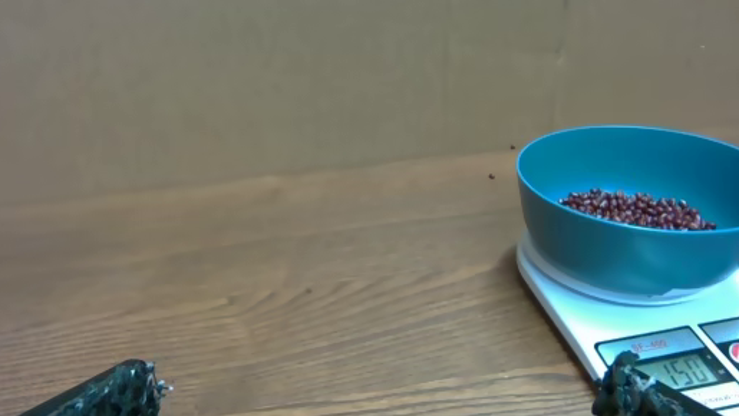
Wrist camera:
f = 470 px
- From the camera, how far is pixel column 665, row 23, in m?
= 0.576
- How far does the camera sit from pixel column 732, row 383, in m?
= 0.256
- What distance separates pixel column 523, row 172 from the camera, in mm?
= 340
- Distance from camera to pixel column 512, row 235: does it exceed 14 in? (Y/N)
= Y.
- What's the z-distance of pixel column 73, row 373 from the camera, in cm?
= 33.2
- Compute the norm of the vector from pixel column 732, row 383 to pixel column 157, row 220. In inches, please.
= 21.0
